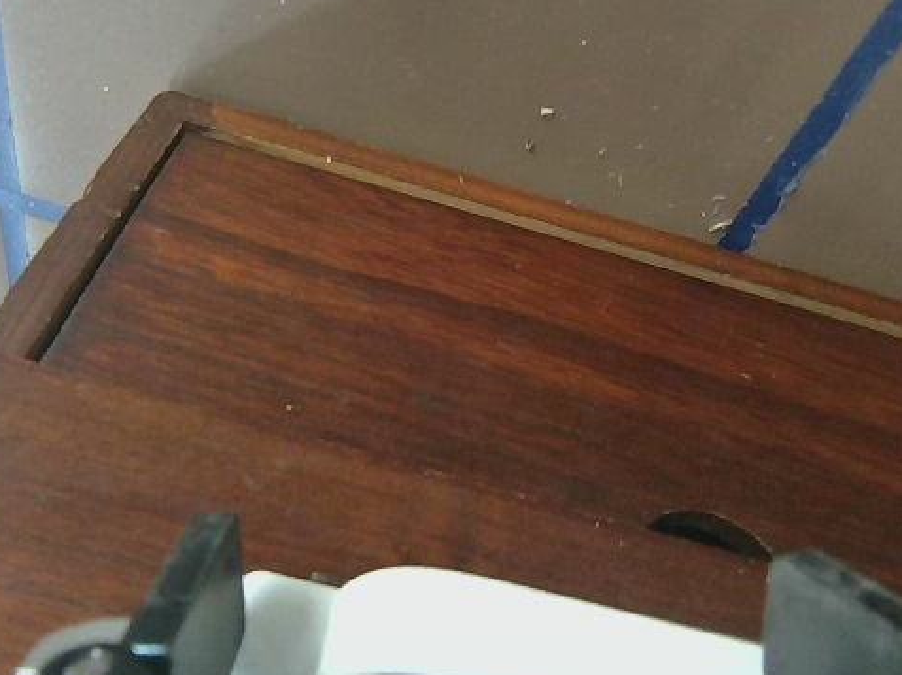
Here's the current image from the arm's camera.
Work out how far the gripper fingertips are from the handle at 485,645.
Roughly 0.030m
